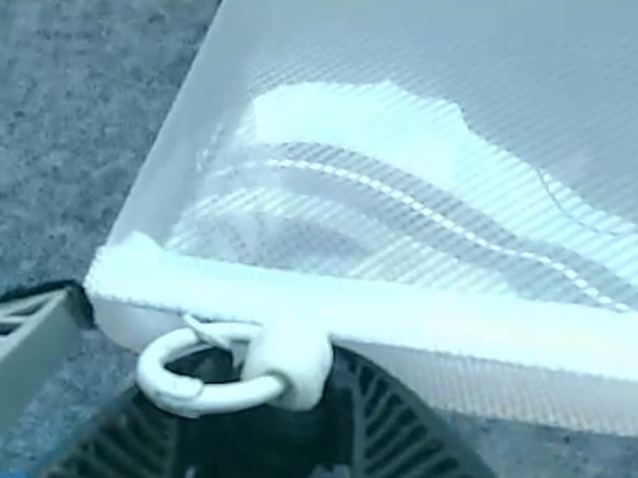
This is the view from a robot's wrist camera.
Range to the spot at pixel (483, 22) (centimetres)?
18.3

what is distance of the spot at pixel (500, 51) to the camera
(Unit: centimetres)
17.8

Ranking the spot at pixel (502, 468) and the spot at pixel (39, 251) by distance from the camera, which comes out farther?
spot at pixel (39, 251)

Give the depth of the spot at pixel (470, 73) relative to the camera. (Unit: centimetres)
17.7

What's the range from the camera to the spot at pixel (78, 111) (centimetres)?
24.2

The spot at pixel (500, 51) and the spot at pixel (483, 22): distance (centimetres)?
1.0

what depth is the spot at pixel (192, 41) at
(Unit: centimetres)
23.8

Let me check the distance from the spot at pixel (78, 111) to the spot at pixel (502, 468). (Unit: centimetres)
16.5

